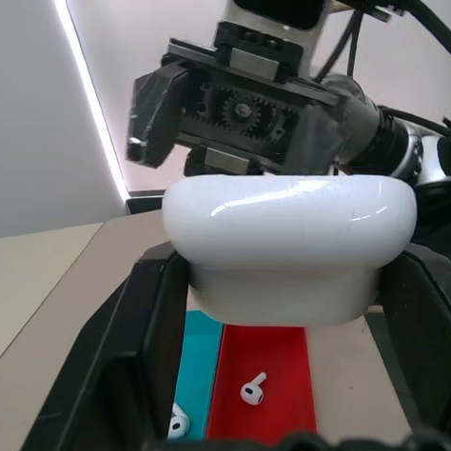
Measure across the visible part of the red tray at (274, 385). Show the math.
Physical size ≈ 7.5 cm
Edges: (215, 383), (310, 387)
Size in pixels = √((310 - 215)² + (387 - 383)²) = 95 px
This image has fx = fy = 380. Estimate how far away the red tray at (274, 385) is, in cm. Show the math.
Distance from the camera = focal length · physical size / size in pixels = 380 · 7.5 / 95 = 30.0 cm
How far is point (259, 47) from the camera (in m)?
0.151
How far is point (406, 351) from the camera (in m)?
0.080
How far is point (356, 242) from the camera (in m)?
0.076
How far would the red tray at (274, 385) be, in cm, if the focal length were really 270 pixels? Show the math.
Distance from the camera = focal length · physical size / size in pixels = 270 · 7.5 / 95 = 21.3 cm
